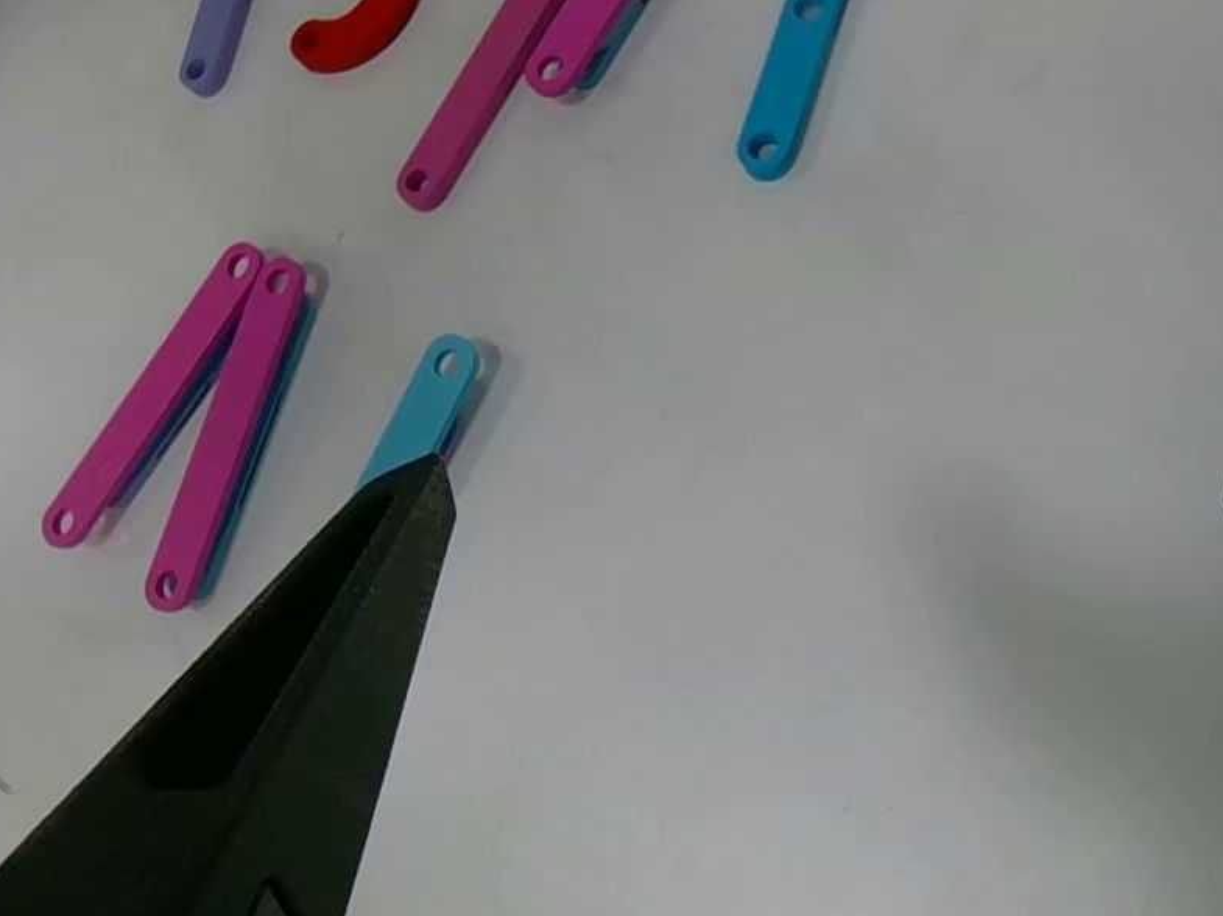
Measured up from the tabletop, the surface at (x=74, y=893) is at 222 mm.
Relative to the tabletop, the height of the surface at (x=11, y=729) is 0 mm.
